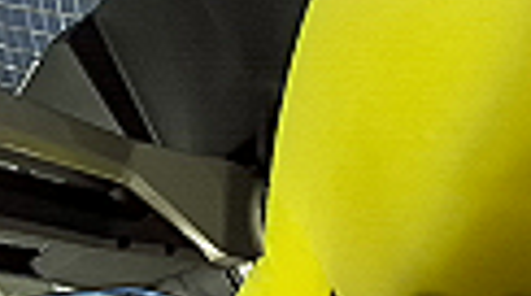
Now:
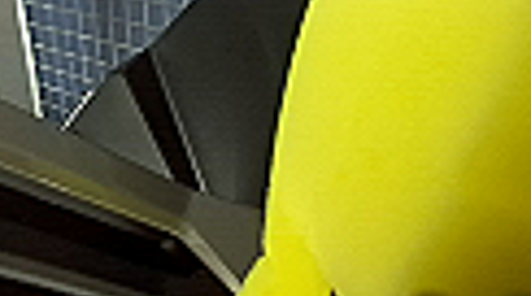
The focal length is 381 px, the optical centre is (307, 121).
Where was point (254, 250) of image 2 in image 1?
[201, 193]
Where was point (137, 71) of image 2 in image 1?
[81, 37]
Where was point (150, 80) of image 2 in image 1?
[97, 47]
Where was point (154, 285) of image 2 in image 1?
[105, 228]
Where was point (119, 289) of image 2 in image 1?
[70, 233]
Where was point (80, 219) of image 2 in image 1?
[28, 176]
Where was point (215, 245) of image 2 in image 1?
[161, 190]
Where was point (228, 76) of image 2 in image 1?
[173, 36]
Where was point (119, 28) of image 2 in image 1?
out of view
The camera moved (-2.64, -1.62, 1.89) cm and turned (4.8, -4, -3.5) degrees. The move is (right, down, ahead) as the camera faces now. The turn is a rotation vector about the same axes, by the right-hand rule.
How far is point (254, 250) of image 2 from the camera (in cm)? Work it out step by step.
Match in image 1: (201, 193)
Lens distortion: small
With the camera's turn undone = (201, 193) rotated by (-4.8, 4, 3.5) degrees = (222, 219)
Parallax in x = 222 − 254 = -32 px
Pixels from centre = 222 − 307 = -85 px
Depth = (focal length × move right − pixels from centre × move ahead) ÷ parallax = (381 × (-2.64) − (-85) × 1.89) ÷ (-32) = (-1005.84 − (-160.65)) ÷ (-32) = -845.19 ÷ (-32) = 26.4 cm
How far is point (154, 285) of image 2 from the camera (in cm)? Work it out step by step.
Match in image 1: (105, 228)
Lens distortion: small
With the camera's turn undone = (105, 228) rotated by (-4.8, 4, 3.5) degrees = (126, 247)
Parallax in y = 247 − 285 = -38 px
Pixels from centre = 247 − 121 = 126 px
Depth = (focal length × move down − pixels from centre × move ahead) ÷ parallax = (381 × (-1.62) − 126 × 1.89) ÷ (-38) = (-617.22 − 238.14) ÷ (-38) = -855.36 ÷ (-38) = 22.5 cm
